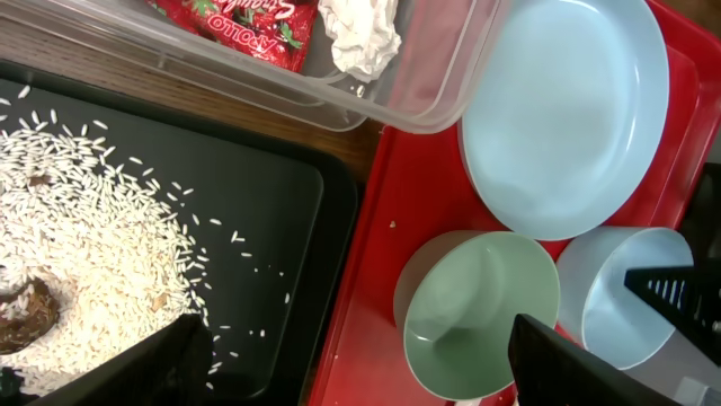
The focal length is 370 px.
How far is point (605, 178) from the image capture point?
292mm

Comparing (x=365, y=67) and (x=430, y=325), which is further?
(x=430, y=325)

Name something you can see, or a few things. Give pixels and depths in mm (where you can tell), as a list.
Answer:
- red tray (383, 226): 250 mm
- clear tub (438, 96)
- black tray (282, 193): 224 mm

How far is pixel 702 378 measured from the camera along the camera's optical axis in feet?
1.012

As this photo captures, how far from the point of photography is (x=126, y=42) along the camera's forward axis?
0.182 meters

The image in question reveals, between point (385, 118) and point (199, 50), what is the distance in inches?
2.46

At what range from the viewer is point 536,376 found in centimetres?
8.1

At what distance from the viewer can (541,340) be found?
0.079 meters

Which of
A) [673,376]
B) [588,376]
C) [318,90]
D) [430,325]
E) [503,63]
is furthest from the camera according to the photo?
[673,376]

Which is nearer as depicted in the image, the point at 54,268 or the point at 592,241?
the point at 54,268

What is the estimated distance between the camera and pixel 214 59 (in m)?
0.108

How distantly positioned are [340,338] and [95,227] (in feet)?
0.544

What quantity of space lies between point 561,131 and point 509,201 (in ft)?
0.223

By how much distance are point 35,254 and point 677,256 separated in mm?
438

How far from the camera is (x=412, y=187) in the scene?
0.251 metres

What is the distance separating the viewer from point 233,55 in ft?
0.354

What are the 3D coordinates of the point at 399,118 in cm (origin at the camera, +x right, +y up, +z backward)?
(1.4, 3.0, -13.0)

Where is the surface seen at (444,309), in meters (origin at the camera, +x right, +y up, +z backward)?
(0.064, -0.080, -0.278)
